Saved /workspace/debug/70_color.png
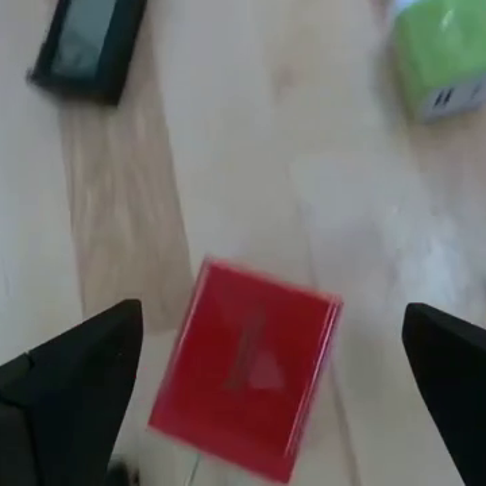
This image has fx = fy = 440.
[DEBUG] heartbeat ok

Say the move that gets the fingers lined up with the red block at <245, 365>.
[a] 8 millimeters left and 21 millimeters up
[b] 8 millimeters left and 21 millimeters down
[b] 8 millimeters left and 21 millimeters down
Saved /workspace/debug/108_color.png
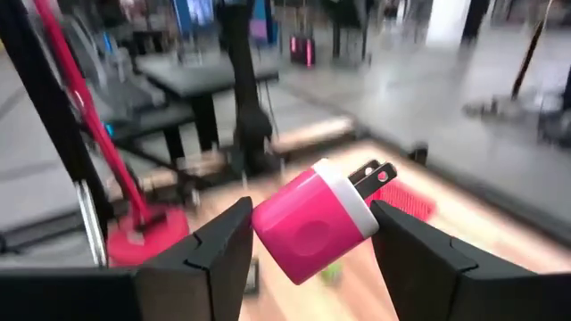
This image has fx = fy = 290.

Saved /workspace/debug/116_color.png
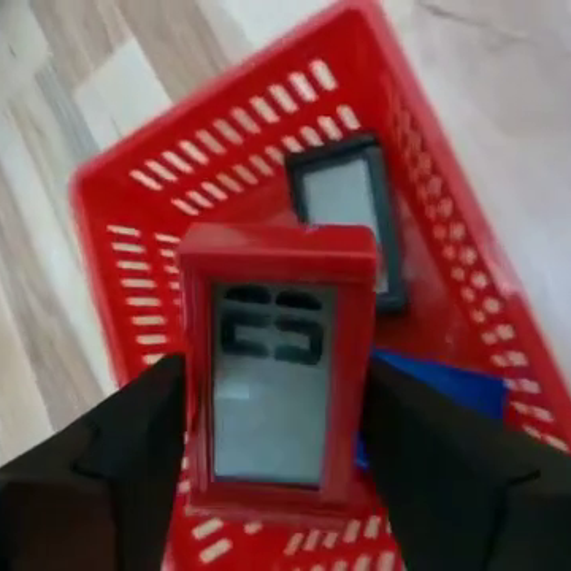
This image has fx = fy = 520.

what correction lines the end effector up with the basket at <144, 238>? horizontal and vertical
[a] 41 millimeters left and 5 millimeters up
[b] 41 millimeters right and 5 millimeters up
[a] 41 millimeters left and 5 millimeters up
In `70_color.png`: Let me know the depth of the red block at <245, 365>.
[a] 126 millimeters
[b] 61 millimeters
[a] 126 millimeters
